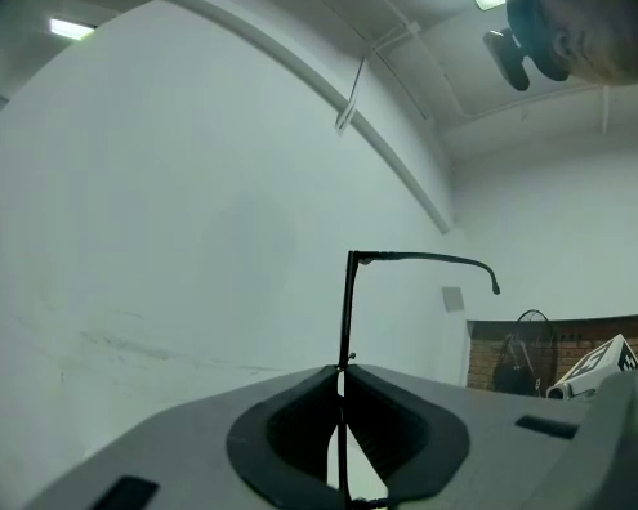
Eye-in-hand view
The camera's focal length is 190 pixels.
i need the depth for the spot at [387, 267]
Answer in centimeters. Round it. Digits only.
88
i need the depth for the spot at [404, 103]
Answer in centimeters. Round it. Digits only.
130
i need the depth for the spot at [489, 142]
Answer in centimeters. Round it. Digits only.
151
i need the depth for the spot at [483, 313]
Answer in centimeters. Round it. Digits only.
115
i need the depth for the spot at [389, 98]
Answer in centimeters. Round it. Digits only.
113
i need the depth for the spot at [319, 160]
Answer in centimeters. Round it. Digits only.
71
